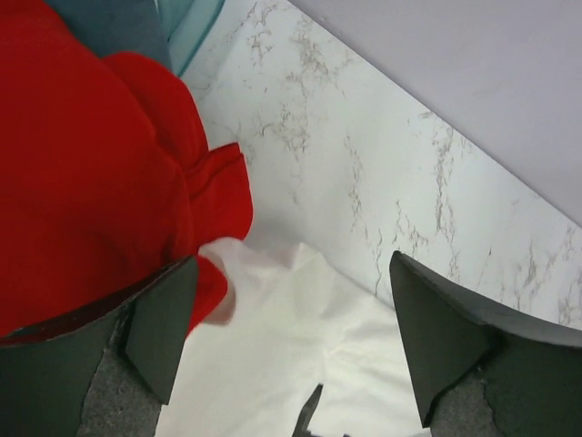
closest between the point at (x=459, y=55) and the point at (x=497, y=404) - The point at (x=497, y=404)
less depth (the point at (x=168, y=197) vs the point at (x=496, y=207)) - The point at (x=168, y=197)
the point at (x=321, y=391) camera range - 300 mm
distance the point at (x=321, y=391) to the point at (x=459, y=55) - 292 mm
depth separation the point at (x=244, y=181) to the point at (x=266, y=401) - 89 mm
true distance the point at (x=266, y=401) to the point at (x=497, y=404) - 246 mm
